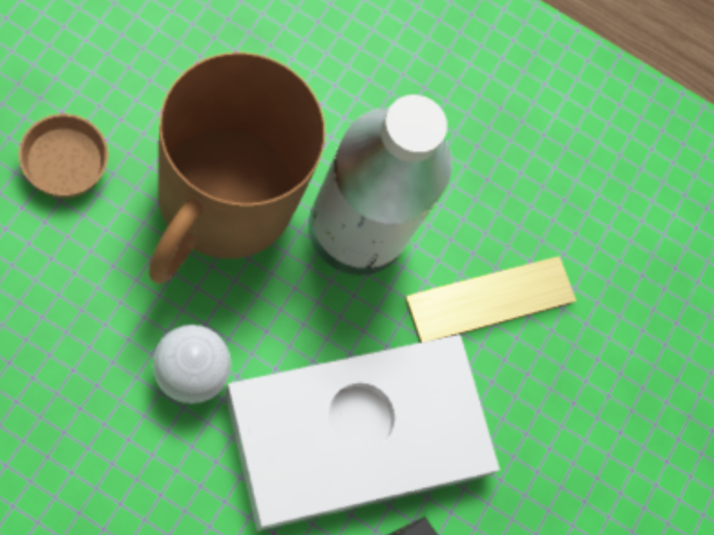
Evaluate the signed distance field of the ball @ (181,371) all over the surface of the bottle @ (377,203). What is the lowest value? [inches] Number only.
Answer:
3.3
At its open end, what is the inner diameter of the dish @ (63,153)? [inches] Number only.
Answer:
1.9
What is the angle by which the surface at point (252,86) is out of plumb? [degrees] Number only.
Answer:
1
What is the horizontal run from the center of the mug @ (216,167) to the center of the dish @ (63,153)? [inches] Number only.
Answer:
3.8
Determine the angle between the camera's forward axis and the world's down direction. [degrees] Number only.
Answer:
21
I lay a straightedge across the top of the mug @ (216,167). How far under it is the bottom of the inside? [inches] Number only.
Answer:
3.7
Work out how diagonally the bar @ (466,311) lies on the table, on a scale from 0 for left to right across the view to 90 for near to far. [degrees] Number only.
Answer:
18
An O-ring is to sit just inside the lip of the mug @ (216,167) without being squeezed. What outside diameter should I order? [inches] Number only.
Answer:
3.4
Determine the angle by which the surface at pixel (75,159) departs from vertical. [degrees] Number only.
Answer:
90
